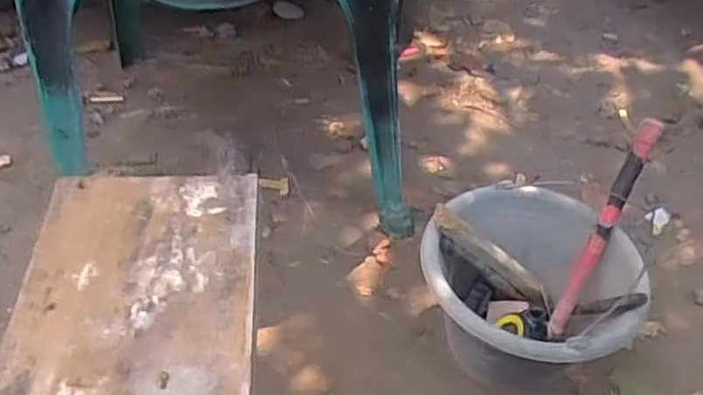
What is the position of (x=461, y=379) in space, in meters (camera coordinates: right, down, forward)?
(0.137, 0.228, 0.813)

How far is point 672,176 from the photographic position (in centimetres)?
107.1

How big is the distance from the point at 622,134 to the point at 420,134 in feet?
1.18

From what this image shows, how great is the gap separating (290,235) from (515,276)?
333mm

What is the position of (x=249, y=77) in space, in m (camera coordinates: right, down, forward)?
(-0.191, -0.226, 1.220)

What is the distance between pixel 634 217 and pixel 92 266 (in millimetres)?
822

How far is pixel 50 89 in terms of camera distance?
78.4 cm

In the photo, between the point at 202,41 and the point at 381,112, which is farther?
the point at 202,41

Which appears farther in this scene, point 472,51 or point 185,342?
point 472,51

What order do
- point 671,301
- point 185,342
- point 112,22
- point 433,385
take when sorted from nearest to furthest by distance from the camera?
1. point 185,342
2. point 433,385
3. point 671,301
4. point 112,22

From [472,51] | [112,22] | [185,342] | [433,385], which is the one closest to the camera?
[185,342]

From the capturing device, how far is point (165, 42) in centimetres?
124.9

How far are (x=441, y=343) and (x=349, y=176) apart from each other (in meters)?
0.32

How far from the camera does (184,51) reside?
125.8 centimetres

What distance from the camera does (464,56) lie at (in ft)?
4.35

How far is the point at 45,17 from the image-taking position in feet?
2.41

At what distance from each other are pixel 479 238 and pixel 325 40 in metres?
0.75

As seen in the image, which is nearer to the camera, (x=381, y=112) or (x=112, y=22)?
(x=381, y=112)

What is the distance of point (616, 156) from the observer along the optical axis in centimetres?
109.7

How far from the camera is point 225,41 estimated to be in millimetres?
1292

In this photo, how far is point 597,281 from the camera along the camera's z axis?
767mm

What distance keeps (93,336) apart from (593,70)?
43.60 inches

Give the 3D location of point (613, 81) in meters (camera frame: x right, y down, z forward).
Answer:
(0.507, -0.224, 1.245)
